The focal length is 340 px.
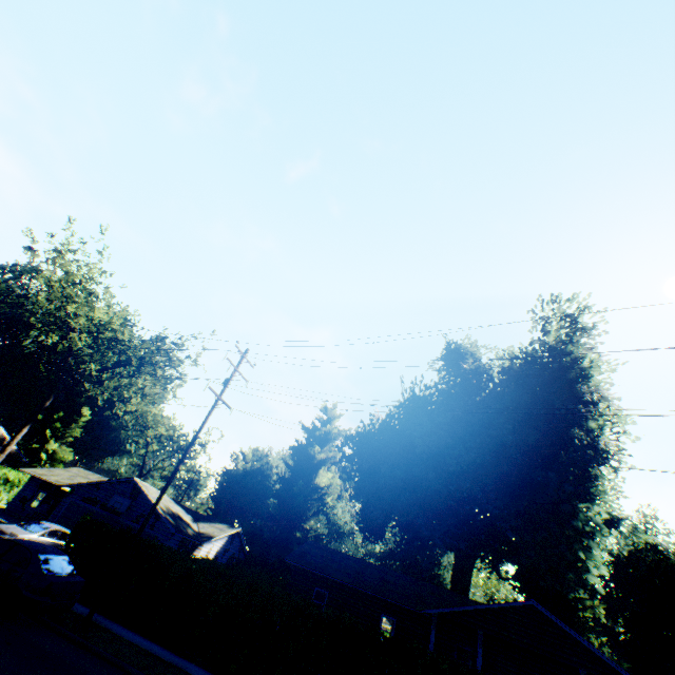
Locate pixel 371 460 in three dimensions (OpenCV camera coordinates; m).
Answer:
(3.39, 12.15, 33.38)

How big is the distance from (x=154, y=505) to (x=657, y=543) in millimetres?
55780

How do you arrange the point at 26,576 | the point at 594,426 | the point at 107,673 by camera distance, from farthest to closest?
1. the point at 594,426
2. the point at 26,576
3. the point at 107,673

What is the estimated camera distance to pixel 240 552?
116 feet

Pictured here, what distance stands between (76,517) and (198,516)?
1049cm

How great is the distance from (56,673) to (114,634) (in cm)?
439

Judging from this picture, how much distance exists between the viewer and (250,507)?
173 feet

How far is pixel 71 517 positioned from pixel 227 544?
43.6ft

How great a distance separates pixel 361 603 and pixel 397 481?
9.76m

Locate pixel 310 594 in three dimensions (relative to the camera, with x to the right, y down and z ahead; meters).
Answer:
(-1.98, 18.94, 24.89)

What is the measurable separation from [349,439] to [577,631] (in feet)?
77.5

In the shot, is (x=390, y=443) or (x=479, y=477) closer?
(x=479, y=477)

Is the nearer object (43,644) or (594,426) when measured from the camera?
(43,644)

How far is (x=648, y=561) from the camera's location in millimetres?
41500

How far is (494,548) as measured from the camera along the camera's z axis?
24984 millimetres

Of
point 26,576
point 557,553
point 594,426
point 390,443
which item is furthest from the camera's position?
point 390,443

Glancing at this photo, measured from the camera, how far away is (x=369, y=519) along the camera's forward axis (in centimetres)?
3822

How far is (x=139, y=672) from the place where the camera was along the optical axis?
9578mm

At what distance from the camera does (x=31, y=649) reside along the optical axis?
8711 millimetres

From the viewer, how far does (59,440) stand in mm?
58562

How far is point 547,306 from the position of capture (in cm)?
3084

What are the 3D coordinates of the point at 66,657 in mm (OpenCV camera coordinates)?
(-7245, 8573, 9039)

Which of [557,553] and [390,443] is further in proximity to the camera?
[390,443]
